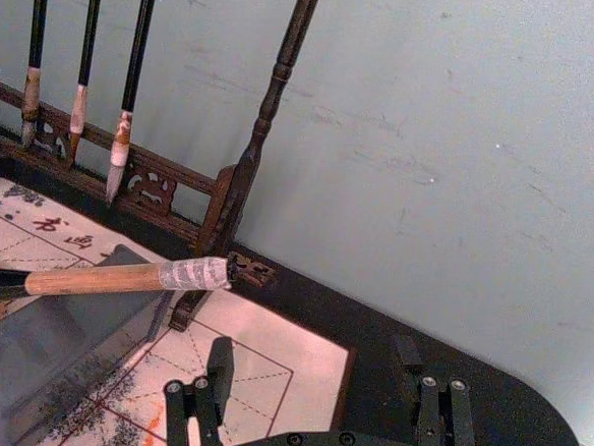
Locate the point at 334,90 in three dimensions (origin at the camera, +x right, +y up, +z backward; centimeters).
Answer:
(3.5, 12.6, -38.0)

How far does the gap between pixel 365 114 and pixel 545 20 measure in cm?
15.9

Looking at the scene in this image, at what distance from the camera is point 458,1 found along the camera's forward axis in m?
0.33

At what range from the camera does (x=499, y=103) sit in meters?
0.35

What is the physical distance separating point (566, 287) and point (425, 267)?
0.13m

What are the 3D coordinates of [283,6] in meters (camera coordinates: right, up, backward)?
(-0.013, 0.200, -0.367)

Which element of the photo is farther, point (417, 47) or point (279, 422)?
point (417, 47)

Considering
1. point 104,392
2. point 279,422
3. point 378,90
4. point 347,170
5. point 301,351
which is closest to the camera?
point 104,392

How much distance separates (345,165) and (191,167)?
0.17m

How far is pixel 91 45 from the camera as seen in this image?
11.48 inches

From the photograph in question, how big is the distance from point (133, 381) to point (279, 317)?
142mm

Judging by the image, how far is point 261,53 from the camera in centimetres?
38.7

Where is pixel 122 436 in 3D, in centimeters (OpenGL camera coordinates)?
(-10.2, -12.5, -23.2)

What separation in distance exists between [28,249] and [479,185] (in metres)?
0.40

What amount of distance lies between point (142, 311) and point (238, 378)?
0.09 meters

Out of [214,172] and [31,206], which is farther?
[214,172]

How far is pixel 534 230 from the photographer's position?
378 mm

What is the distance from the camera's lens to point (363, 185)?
0.41 meters

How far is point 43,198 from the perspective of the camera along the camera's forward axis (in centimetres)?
39.7

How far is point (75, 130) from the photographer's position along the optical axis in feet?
1.04

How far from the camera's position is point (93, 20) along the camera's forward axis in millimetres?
283

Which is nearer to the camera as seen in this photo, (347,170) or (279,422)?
(279,422)

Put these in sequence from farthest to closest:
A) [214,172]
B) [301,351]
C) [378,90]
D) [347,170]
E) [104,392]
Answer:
1. [214,172]
2. [347,170]
3. [378,90]
4. [301,351]
5. [104,392]
